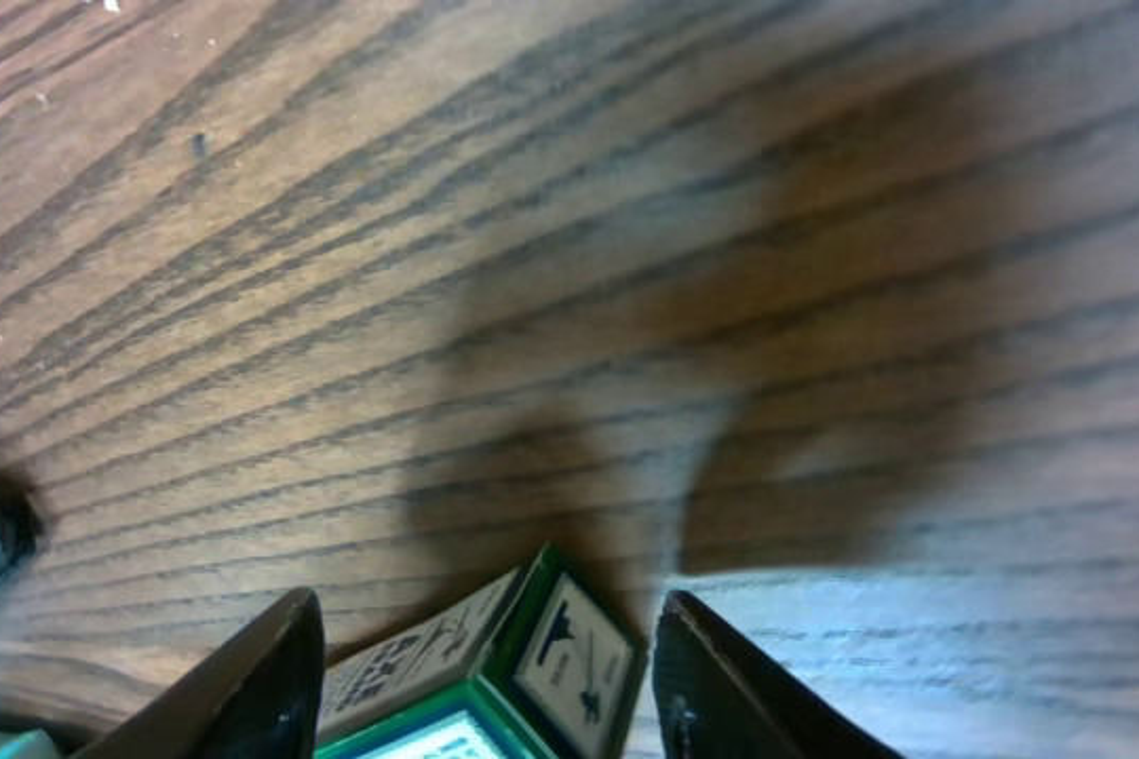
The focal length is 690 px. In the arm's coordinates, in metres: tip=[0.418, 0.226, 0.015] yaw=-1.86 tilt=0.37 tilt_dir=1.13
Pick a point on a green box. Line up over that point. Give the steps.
Green box: pixel (507, 682)
Going straight down, the gripper lands at: (484, 627)
Offset right in the image ≈ 0.006 m
Offset up in the image ≈ 0.001 m
Image right, in the arm's axes = (cos(yaw), sin(yaw)) = (cos(-1.86), sin(-1.86)) = (-0.285, -0.958)
Image up, in the arm's axes = (-sin(yaw), cos(yaw)) = (0.958, -0.285)
Move = offset right · image right + offset up · image up = 0.006 · (-0.285, -0.958) + 0.001 · (0.958, -0.285) = (-0.001, -0.006) m
New position = tip + move = (0.418, 0.226) + (-0.001, -0.006) = (0.417, 0.220) m
Length of the move = √((-0.001)² + (-0.006)²) = 0.006 m
Already lined up (within 0.02 m)? 0.006 < 0.02, so yes
